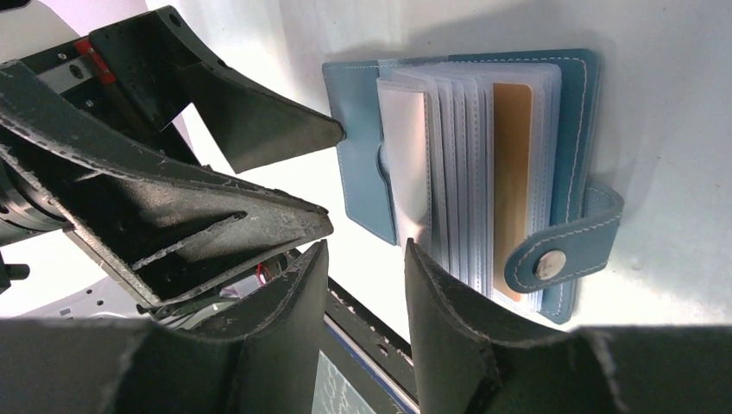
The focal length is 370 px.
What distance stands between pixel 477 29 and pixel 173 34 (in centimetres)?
15.7

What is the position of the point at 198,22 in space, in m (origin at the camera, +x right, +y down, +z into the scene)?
(-0.182, -0.196, 0.392)

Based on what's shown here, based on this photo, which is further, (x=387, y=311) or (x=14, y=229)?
(x=387, y=311)

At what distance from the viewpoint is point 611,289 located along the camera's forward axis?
5.17 inches

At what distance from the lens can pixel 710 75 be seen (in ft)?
0.30

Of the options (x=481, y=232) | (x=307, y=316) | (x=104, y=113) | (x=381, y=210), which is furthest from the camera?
(x=381, y=210)

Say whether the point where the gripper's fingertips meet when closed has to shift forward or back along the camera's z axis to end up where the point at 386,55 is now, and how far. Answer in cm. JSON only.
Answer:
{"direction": "forward", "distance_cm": 3.2}

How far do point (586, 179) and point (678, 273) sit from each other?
0.126ft

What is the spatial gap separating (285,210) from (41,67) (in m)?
0.12

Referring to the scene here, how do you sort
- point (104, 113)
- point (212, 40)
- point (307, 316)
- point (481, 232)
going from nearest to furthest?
point (307, 316)
point (481, 232)
point (104, 113)
point (212, 40)

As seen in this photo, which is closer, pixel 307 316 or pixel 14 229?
pixel 307 316

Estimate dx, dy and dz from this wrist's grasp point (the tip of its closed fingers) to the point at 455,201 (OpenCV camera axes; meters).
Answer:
(0.032, -0.019, -0.019)

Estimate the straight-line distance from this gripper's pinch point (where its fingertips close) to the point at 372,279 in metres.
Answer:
0.14

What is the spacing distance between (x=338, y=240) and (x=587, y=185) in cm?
20.7

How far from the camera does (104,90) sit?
0.17 m

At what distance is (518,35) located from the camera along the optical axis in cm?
12.6

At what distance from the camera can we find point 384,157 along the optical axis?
8.24 inches

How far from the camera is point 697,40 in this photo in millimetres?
91

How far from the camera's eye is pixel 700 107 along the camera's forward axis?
9.5 cm

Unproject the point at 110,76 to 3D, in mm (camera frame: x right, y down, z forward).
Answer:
(-119, -60, 169)

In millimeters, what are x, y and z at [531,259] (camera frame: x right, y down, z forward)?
(43, 14, 98)

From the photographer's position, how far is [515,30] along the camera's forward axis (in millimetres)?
126

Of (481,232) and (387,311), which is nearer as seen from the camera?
(481,232)

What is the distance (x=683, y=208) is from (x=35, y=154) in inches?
7.83

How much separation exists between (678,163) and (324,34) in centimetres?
18.4

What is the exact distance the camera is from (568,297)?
0.463ft

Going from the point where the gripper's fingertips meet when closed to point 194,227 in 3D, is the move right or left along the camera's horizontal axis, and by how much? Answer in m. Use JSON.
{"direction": "left", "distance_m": 0.070}
